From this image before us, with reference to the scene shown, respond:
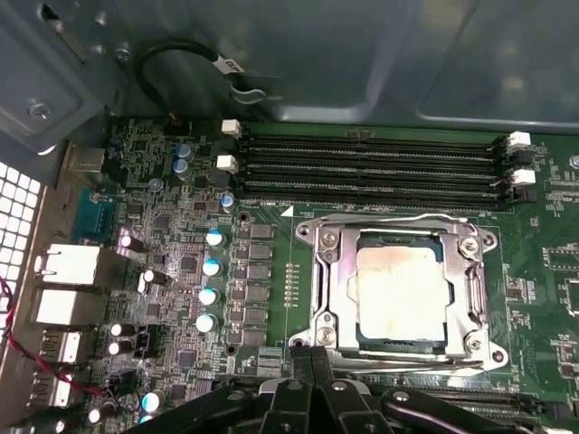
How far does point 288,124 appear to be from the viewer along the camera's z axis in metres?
0.202

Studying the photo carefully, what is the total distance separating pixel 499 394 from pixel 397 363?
47mm

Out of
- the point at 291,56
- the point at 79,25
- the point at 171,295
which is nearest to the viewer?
the point at 79,25

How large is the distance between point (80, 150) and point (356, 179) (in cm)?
13.8

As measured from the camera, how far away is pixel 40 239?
15.5cm

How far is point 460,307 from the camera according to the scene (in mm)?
168

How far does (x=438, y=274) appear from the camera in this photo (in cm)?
17.2

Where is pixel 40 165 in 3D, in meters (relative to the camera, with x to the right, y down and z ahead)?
(-0.107, -0.024, 0.154)

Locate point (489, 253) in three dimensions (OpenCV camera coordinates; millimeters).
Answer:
(103, 17, 181)

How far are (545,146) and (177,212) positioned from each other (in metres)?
0.204

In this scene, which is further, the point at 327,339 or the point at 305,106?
the point at 305,106

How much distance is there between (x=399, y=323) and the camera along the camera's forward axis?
0.165 meters

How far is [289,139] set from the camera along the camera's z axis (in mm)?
196

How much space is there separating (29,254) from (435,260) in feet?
0.601

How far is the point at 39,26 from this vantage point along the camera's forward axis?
0.379 ft

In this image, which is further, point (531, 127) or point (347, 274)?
point (531, 127)

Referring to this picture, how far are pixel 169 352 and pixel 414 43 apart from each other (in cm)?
17.5

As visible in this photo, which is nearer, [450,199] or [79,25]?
[79,25]

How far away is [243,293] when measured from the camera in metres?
0.177

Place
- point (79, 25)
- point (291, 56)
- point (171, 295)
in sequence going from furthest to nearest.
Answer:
point (171, 295) > point (291, 56) > point (79, 25)

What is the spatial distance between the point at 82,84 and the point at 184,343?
12.1 cm

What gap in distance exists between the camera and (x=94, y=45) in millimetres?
141

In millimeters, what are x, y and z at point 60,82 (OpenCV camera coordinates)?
(-84, -51, 131)
